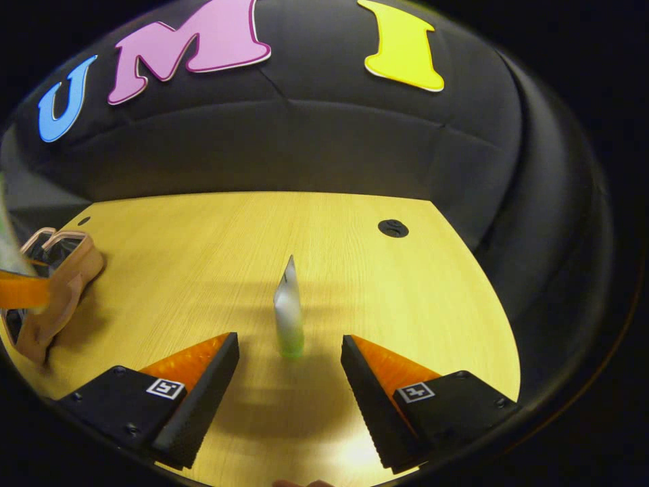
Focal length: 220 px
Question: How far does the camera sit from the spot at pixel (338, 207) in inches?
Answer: 16.6 inches.

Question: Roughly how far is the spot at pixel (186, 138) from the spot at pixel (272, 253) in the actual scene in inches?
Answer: 13.1 inches.

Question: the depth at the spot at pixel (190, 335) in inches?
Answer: 7.3 inches.

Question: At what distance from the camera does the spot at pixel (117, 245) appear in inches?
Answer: 11.4 inches.

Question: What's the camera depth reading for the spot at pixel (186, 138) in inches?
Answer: 13.0 inches.

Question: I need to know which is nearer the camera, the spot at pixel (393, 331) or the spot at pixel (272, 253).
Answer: The spot at pixel (393, 331).

